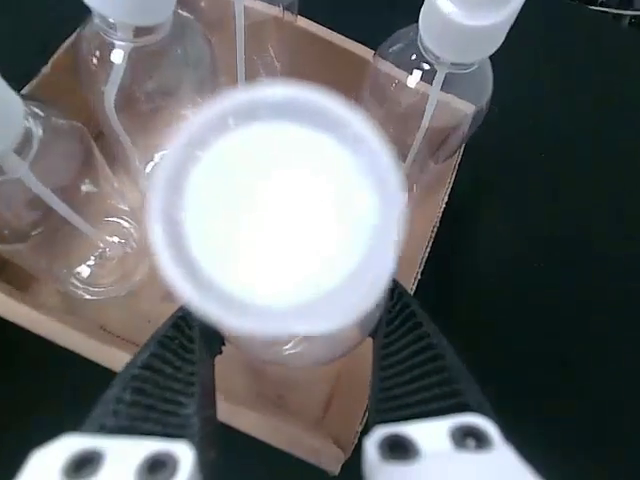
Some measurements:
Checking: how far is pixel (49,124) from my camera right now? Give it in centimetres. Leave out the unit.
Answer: 11.1
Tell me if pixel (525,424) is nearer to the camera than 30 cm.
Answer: Yes.
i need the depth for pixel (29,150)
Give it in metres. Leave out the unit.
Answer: 0.112
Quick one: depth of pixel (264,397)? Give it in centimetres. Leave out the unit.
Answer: 18.4
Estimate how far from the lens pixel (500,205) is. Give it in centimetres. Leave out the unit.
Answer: 22.6
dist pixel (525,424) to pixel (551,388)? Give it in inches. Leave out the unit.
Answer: 0.8
